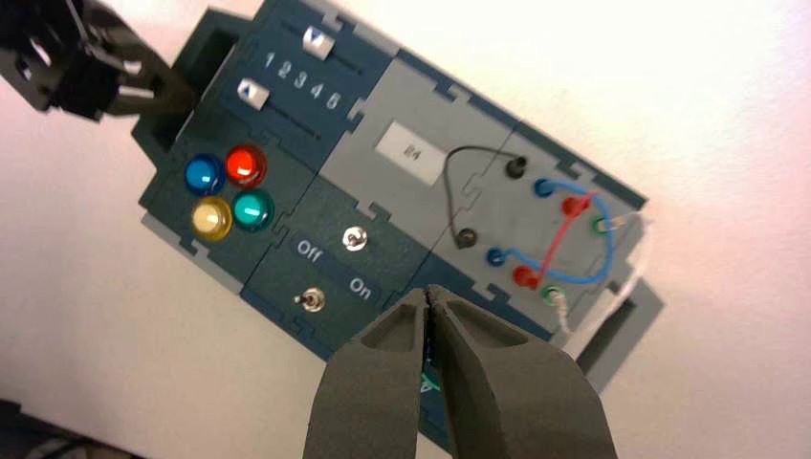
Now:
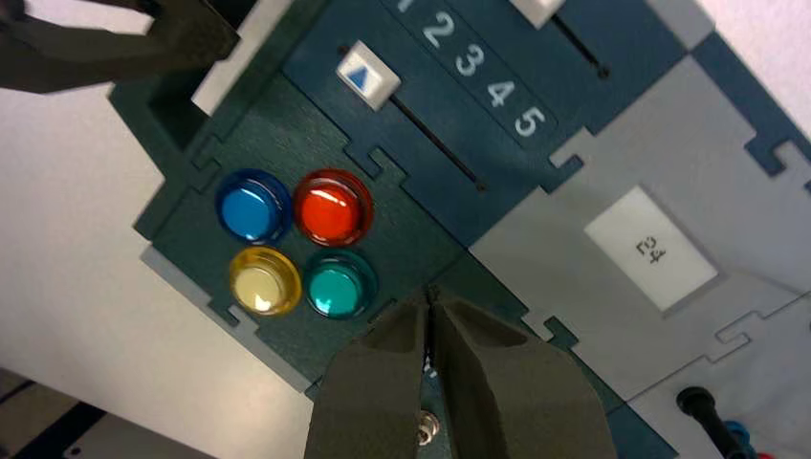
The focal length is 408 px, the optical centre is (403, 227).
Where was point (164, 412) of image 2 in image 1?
[162, 431]
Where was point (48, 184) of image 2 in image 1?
[99, 247]
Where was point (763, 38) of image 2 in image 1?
[511, 92]
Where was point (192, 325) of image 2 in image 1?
[190, 341]
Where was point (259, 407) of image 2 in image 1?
[240, 409]
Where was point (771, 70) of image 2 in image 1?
[522, 107]
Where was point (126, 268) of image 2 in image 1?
[145, 301]
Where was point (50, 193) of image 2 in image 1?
[99, 253]
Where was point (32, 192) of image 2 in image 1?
[87, 255]
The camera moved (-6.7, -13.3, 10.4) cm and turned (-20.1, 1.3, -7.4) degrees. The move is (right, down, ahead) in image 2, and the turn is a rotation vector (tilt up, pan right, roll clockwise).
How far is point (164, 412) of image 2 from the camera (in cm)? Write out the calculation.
Same point in image 1: (162, 431)
Lens distortion: small
With the camera's turn undone = (162, 431) rotated by (20.1, -1.3, 7.4) degrees = (158, 246)
Shift in y = 246 − 412 = -166 px
Pixels from centre = 246 − 227 = 19 px
Depth = (focal length × move down − pixels from centre × move ahead) ÷ shift = (408 × (-13.3) − 19 × 10.4) ÷ (-166) = (-5426.4 − 197.6) ÷ (-166) = -5624 ÷ (-166) = 33.9 cm
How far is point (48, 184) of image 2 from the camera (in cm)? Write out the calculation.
Same point in image 1: (99, 247)
Lens distortion: small
With the camera's turn undone = (99, 247) rotated by (20.1, -1.3, 7.4) degrees = (74, 55)
Shift in y = 55 − 184 = -129 px
Pixels from centre = 55 − 227 = -172 px
Depth = (focal length × move down − pixels from centre × move ahead) ÷ shift = (408 × (-13.3) − (-172) × 10.4) ÷ (-129) = (-5426.4 − (-1788.8)) ÷ (-129) = -3637.6 ÷ (-129) = 28.2 cm
